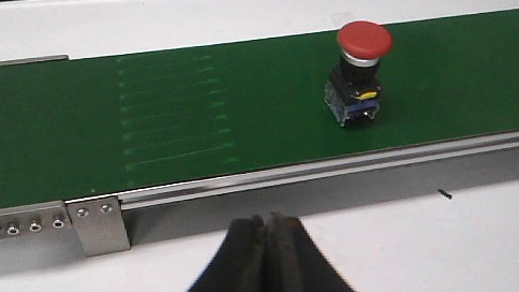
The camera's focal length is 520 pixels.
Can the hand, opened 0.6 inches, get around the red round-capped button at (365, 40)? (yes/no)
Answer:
No
